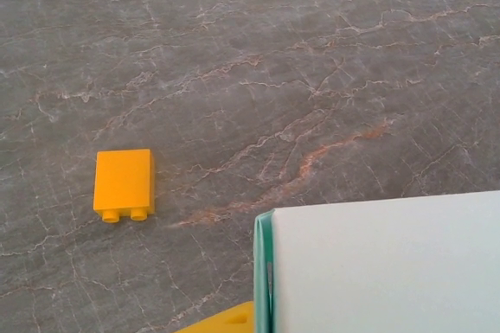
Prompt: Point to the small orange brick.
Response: [124, 185]

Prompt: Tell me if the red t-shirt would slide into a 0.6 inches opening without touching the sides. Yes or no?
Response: No red t-shirt visible

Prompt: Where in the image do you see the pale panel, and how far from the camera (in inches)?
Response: [407, 296], 2.0 inches

